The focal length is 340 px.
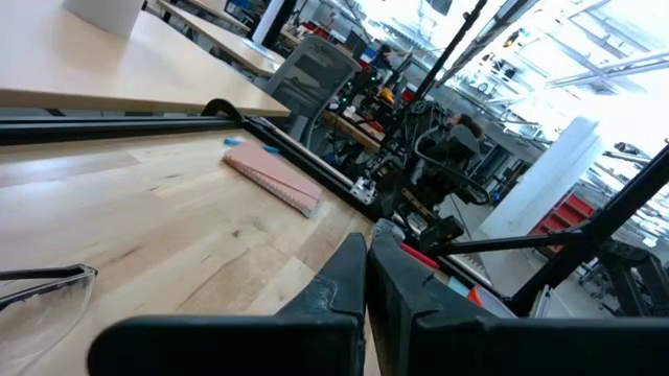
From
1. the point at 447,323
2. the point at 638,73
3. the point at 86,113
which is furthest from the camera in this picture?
the point at 638,73

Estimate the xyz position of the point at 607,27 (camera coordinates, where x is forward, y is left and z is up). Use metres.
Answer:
(3.701, -2.991, 1.808)

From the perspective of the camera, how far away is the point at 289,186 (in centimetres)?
60.9

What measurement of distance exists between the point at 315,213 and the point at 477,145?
0.304 metres

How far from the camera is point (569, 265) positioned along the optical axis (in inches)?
26.57

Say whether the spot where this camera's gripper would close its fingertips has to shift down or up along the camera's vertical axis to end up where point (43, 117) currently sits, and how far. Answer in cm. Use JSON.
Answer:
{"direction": "up", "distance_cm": 10.0}

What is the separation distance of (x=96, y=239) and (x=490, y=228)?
171.95 inches

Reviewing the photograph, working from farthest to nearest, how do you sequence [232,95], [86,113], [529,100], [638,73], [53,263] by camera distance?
1. [529,100]
2. [638,73]
3. [232,95]
4. [86,113]
5. [53,263]

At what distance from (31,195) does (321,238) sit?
1.159ft

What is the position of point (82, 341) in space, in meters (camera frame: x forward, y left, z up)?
(0.219, 0.167, -0.098)

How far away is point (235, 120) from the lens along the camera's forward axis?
74.1 cm

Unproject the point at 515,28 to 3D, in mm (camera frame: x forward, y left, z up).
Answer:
(4415, -2354, 2141)

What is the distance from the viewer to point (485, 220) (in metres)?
4.147

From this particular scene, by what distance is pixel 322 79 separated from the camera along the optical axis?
169.6cm

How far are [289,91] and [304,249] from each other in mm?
1304

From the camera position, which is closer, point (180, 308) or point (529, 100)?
point (180, 308)

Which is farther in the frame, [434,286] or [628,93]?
[628,93]

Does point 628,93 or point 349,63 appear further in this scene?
point 628,93

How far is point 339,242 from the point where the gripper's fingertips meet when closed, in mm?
456

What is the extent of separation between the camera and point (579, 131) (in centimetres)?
368.2

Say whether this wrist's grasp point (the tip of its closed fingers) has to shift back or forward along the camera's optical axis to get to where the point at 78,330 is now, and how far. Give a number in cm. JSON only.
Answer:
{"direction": "forward", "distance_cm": 11.3}

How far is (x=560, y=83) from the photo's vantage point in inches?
177.23

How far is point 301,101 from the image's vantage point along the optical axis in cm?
172.3

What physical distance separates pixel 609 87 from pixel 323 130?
163.05 inches

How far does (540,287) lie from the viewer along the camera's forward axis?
0.689m

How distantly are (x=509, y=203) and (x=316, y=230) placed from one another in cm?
402.5

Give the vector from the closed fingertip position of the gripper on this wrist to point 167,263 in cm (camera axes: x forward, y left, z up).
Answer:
(20.4, 16.8, -4.9)
